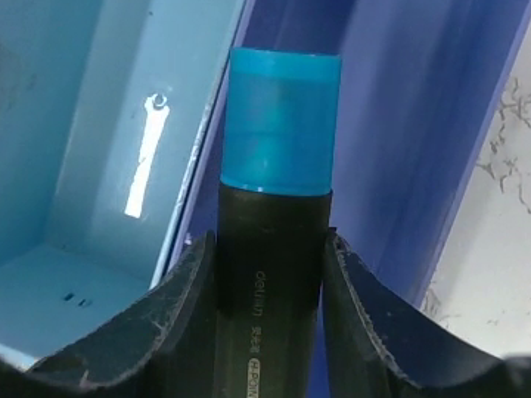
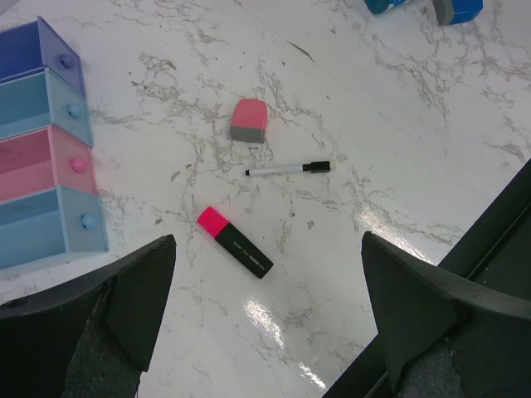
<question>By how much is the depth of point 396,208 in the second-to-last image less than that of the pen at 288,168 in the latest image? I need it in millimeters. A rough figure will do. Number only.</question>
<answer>177</answer>
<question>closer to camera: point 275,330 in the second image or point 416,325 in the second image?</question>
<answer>point 416,325 in the second image</answer>
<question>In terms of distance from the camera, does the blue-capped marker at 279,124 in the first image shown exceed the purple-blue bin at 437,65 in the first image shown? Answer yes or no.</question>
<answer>no</answer>
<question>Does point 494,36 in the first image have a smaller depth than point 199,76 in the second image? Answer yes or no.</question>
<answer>yes</answer>
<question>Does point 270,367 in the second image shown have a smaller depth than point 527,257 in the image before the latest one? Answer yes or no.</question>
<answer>no</answer>
